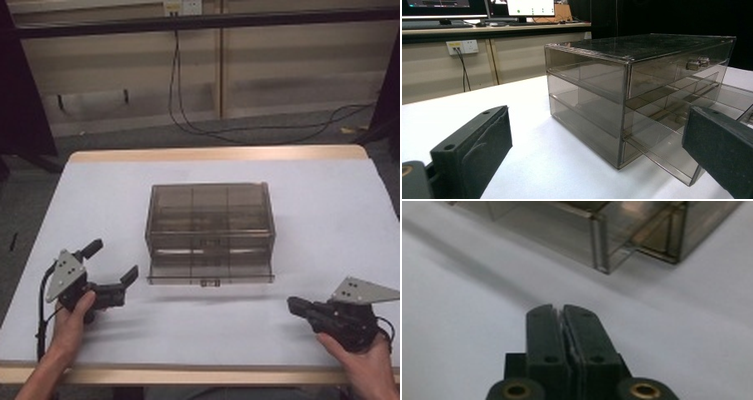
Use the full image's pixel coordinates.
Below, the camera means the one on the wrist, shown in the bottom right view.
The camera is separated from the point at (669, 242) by 201 millimeters.
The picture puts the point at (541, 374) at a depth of 77 millimeters.
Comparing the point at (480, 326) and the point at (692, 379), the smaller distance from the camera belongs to the point at (692, 379).
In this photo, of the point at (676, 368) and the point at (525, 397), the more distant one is the point at (676, 368).
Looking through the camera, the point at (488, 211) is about 192 millimeters away.
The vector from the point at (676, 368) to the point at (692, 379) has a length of 8 millimeters.
